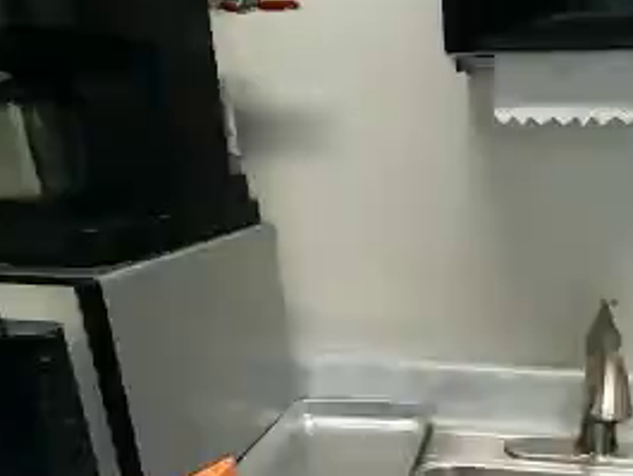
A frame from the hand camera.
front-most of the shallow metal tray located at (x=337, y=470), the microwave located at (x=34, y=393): microwave
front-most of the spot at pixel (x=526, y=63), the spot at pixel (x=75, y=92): spot at pixel (x=526, y=63)
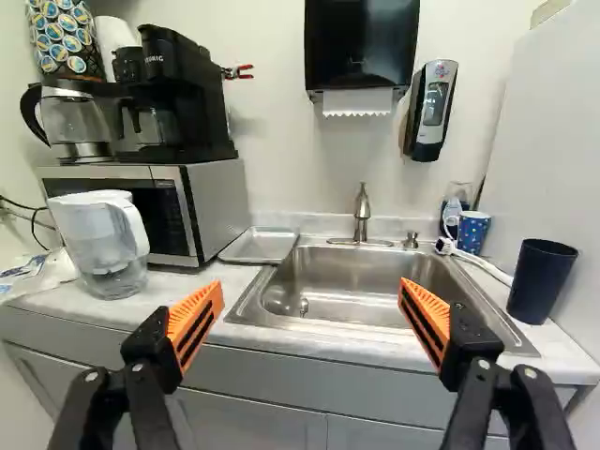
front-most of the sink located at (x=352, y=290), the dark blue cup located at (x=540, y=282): dark blue cup
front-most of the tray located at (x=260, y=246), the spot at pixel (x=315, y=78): spot at pixel (x=315, y=78)
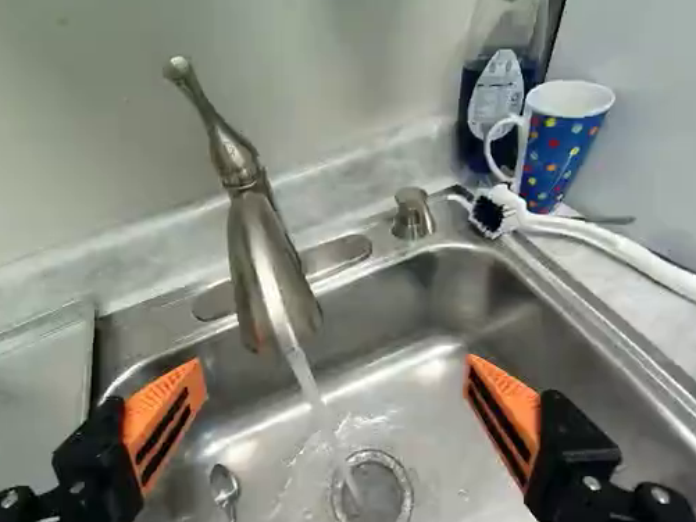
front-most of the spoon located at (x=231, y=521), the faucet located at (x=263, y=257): faucet
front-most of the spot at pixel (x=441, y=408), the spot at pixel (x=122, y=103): spot at pixel (x=122, y=103)
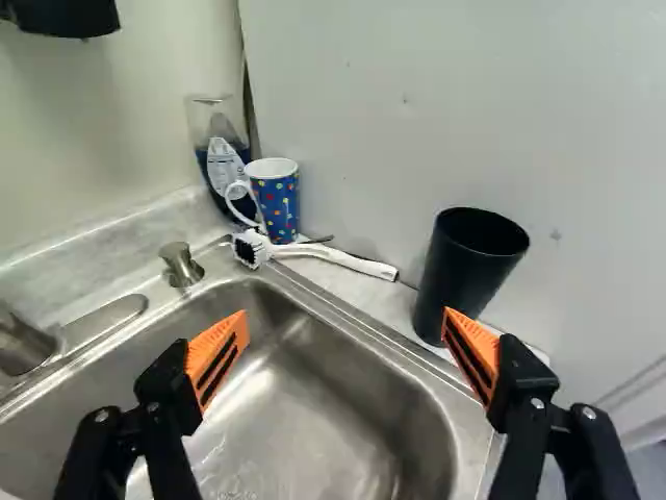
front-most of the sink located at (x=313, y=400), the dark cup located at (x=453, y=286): dark cup
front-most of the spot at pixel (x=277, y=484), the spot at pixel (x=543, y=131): spot at pixel (x=543, y=131)
